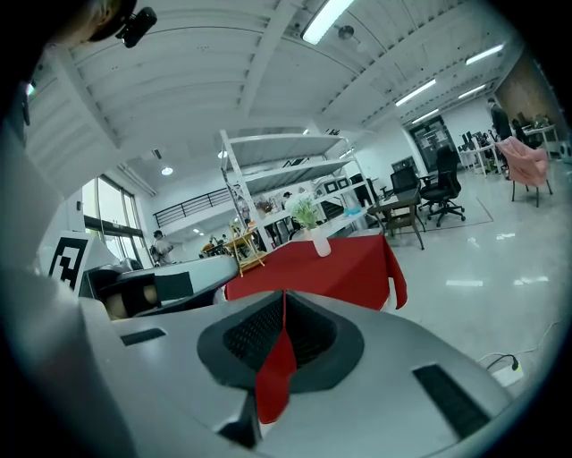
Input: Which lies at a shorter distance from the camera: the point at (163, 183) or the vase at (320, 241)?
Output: the vase at (320, 241)
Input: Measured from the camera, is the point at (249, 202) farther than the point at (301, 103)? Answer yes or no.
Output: no
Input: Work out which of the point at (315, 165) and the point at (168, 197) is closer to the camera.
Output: the point at (315, 165)
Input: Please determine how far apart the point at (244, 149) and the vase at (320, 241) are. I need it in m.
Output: 1.34 metres
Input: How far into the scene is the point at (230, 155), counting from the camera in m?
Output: 1.08 metres
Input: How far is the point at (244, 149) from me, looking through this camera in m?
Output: 1.33 metres
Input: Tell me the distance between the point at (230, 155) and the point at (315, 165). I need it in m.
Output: 0.98 metres
